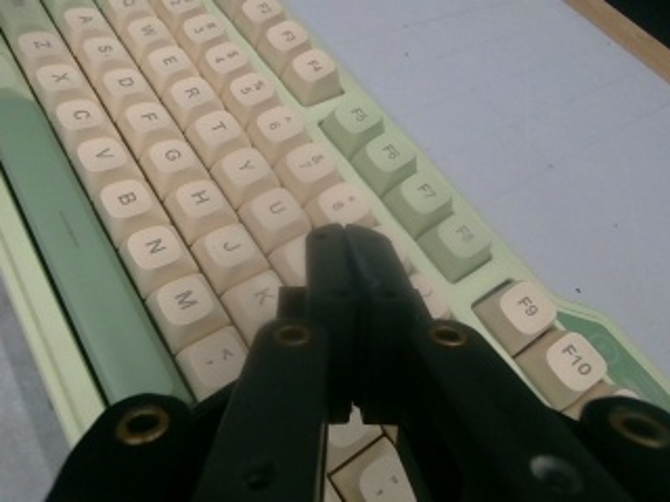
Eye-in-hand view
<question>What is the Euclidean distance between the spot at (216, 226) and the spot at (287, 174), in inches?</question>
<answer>1.2</answer>
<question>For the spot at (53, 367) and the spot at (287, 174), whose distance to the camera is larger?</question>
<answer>spot at (287, 174)</answer>
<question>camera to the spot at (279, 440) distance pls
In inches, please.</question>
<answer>2.1</answer>
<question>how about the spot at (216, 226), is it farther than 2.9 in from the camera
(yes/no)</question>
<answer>Yes.</answer>
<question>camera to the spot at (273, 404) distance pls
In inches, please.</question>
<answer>2.3</answer>
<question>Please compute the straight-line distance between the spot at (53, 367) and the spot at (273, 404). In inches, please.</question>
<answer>3.3</answer>
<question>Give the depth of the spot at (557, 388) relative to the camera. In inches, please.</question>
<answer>5.1</answer>
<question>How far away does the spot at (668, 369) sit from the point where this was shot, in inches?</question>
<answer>7.4</answer>
